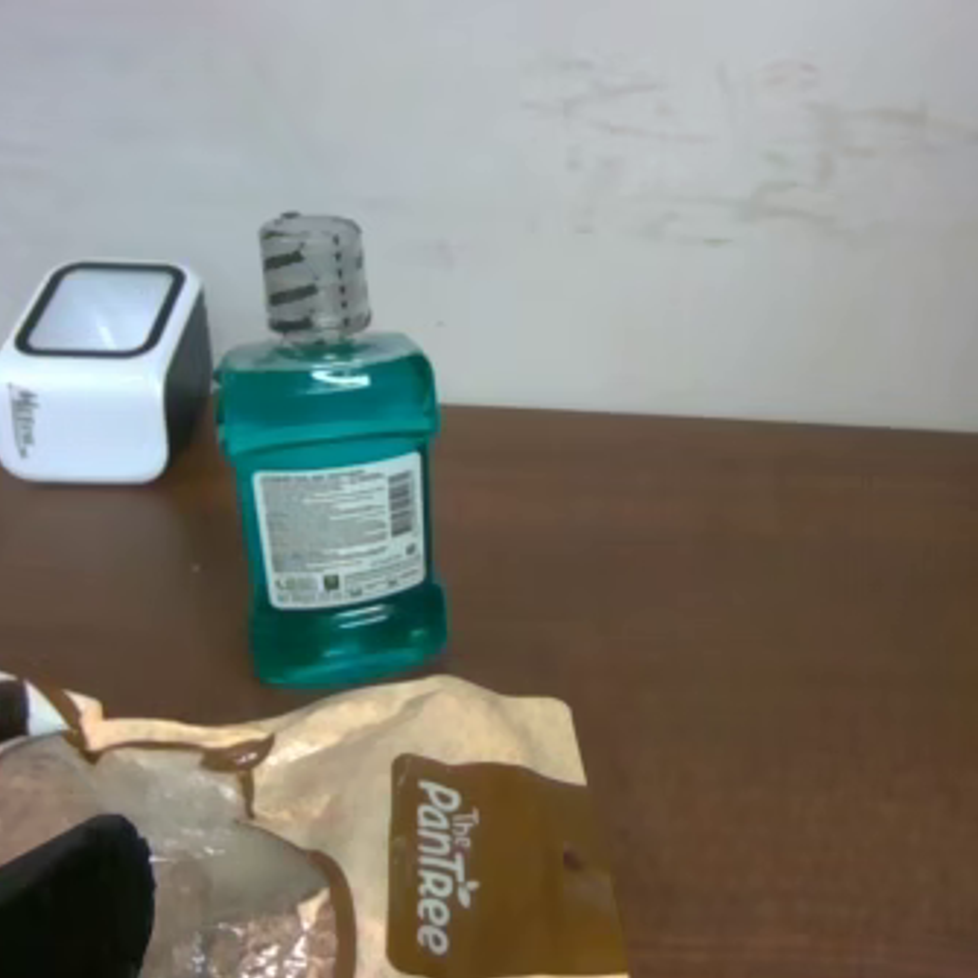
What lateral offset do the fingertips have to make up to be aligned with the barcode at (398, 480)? Left by 75 mm.
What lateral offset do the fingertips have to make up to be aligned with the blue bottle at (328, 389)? Left by 93 mm.
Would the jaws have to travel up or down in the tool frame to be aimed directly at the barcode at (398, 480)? Down.
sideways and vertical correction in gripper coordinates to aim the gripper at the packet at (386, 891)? Left by 59 mm, down by 127 mm.
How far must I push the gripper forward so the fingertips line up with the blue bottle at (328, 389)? 234 mm.
